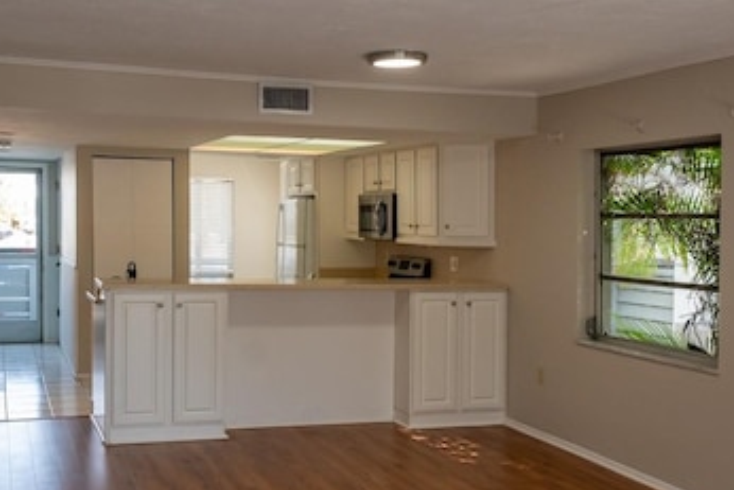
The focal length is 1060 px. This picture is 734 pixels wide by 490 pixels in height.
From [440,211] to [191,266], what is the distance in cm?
386

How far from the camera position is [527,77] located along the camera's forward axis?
20.5 feet

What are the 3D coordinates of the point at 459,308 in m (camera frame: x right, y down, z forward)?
(0.63, 0.44, 7.26)

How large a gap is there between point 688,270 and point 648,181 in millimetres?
643

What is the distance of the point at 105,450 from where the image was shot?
633cm

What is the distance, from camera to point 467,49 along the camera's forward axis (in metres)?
5.35

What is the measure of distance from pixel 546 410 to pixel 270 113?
2597 mm

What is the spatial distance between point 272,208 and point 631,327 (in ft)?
17.5

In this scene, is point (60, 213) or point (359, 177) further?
point (60, 213)

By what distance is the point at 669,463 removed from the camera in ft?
18.4

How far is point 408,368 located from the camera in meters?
7.21

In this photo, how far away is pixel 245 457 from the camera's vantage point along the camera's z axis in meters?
6.24

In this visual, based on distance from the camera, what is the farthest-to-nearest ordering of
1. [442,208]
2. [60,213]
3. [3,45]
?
[60,213]
[442,208]
[3,45]

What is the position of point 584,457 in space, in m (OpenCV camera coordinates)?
(1.31, 1.28, 6.37)

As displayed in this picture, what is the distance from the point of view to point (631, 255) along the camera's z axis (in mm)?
6235

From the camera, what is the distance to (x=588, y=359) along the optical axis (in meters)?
6.38

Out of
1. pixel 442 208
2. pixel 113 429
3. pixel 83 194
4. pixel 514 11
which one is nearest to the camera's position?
pixel 514 11

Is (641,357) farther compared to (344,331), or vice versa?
(344,331)

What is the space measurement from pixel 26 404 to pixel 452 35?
4742 millimetres

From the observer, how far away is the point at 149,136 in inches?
315

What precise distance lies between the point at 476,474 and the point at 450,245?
7.18 feet

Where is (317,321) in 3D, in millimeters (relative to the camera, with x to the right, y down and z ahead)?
(-345, 529, 7299)
